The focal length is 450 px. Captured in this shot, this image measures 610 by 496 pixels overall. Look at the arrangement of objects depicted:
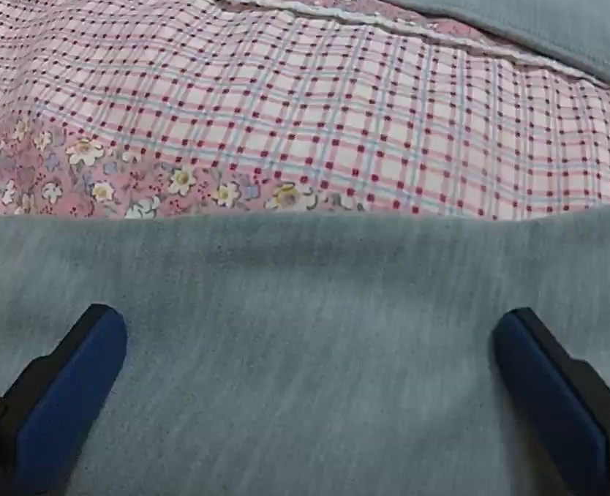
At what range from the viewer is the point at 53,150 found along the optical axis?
136mm

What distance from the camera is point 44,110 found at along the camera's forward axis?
14.4 centimetres

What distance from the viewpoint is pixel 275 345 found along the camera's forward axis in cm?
10.3

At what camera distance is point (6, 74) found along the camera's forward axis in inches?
6.33

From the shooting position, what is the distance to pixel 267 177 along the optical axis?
128mm

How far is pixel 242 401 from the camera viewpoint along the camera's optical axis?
0.317 feet

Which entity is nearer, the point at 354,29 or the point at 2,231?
the point at 2,231

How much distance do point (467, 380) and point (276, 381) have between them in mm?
45

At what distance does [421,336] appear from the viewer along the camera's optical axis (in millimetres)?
106

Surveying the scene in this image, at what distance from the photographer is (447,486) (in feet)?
0.285

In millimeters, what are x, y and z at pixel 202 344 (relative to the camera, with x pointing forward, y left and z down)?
(103, 24, 23)

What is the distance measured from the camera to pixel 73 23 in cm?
16.9

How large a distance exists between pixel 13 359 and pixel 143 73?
0.110 m

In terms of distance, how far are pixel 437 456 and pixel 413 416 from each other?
0.011 m

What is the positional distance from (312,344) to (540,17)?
7.39 inches

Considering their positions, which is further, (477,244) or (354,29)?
(354,29)

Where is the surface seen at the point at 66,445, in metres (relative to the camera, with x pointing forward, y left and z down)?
(0.076, 0.048, 0.042)

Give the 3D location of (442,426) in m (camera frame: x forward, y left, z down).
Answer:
(0.094, -0.031, 0.042)

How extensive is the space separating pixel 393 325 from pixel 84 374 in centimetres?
7.2

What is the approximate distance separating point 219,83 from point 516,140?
4.16 inches
